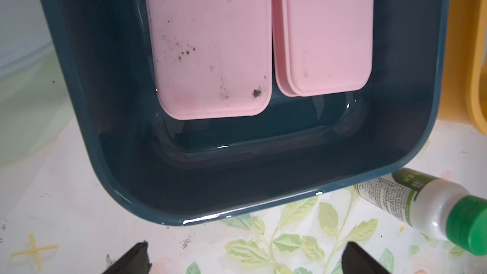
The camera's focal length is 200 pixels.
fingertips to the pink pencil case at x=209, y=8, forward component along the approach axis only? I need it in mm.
Roughly 107 millimetres ahead of the tips.
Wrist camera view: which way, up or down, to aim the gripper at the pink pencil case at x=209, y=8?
Up from the camera's view.
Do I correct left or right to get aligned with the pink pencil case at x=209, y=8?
Left for the pink pencil case at x=209, y=8.
